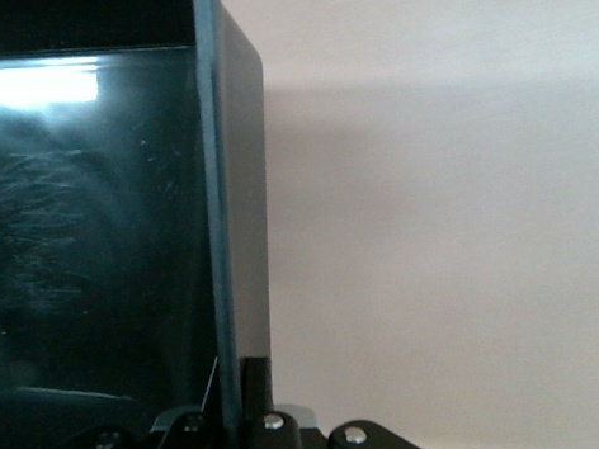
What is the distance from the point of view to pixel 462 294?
1.181 ft

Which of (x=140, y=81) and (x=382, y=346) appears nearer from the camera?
(x=140, y=81)

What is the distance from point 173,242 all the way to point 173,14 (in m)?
0.10

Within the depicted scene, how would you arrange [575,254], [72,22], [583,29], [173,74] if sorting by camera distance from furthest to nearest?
[575,254] > [583,29] > [173,74] > [72,22]

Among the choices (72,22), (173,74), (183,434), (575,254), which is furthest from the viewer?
(575,254)

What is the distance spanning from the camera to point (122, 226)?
0.703 ft

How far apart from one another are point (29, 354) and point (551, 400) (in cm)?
34.8

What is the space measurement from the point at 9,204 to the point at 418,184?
0.25 meters

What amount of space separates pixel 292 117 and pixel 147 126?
0.16m

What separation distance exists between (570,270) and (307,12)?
25.2 cm

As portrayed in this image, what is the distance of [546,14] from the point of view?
31.0 centimetres

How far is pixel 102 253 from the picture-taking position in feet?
0.71

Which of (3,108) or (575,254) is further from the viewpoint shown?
(575,254)

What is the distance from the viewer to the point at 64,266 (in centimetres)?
22.0

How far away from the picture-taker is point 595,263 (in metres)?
0.34

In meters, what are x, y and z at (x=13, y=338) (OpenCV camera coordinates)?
(-0.136, 0.054, 0.228)

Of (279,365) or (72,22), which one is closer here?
(72,22)

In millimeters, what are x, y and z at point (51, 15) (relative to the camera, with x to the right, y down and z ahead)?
(-73, -62, 139)

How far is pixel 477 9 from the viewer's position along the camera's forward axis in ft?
1.03

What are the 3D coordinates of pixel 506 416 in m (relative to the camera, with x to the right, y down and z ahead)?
(0.154, 0.143, 0.378)

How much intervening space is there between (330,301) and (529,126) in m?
0.18

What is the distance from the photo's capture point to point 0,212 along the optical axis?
0.22 m

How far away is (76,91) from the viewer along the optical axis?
0.662ft
